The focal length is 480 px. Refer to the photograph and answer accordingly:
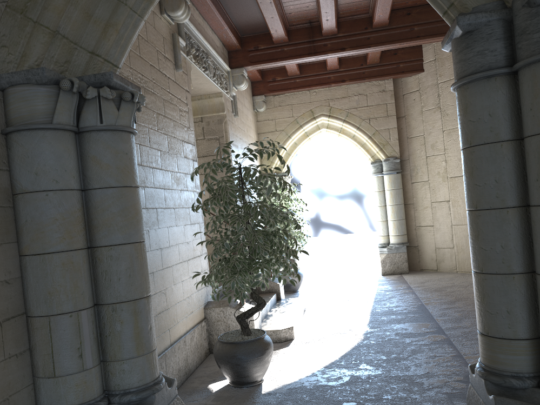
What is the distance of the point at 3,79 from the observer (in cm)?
179

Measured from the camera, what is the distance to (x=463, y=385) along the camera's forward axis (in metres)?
2.76

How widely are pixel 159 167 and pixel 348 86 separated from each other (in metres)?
4.72

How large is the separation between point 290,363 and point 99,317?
194cm

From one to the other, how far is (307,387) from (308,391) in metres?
0.07

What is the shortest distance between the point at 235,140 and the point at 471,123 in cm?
437

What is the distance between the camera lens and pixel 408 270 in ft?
23.6

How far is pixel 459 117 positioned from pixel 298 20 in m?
4.32

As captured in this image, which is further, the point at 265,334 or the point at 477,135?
the point at 265,334

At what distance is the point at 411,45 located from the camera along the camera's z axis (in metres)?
5.79

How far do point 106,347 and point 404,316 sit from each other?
10.9 feet

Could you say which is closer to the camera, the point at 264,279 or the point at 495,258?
the point at 495,258

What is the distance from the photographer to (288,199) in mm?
6390

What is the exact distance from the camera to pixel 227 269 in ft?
10.3

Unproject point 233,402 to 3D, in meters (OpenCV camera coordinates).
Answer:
(-0.22, 1.21, 2.85)

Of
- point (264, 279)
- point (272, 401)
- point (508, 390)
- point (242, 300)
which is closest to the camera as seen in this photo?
point (508, 390)

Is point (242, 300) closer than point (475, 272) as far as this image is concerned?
No

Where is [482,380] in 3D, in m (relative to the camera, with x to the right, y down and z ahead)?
(0.79, 0.66, 1.76)

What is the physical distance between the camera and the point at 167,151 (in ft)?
11.6

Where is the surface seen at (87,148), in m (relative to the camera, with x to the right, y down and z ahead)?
(-0.72, -0.21, 1.92)

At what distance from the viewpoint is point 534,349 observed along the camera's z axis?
5.42ft

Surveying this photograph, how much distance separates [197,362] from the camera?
3.61 m

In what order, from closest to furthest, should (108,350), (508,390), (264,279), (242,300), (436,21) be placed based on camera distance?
(508,390)
(108,350)
(242,300)
(264,279)
(436,21)
